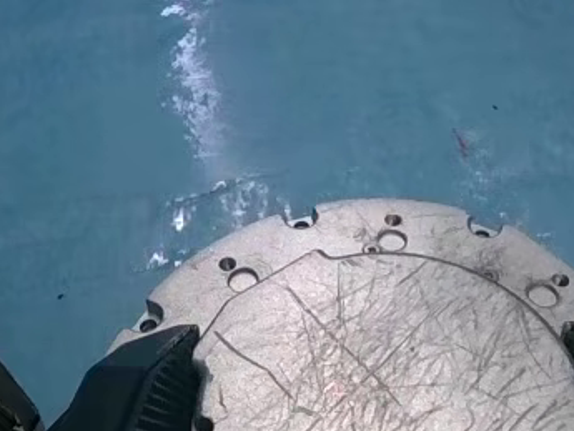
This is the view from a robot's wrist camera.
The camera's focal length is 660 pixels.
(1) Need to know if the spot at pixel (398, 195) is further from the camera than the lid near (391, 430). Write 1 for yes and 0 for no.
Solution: 1
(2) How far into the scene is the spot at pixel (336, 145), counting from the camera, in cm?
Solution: It's about 19.5 cm away.
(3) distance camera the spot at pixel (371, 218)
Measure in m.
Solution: The camera is 0.119 m from the spot at pixel (371, 218).
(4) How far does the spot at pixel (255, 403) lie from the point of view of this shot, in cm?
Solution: Depth: 9.1 cm.
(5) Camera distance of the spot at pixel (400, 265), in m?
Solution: 0.106 m.
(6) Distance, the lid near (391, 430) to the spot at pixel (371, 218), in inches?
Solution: Estimated: 1.7 in.
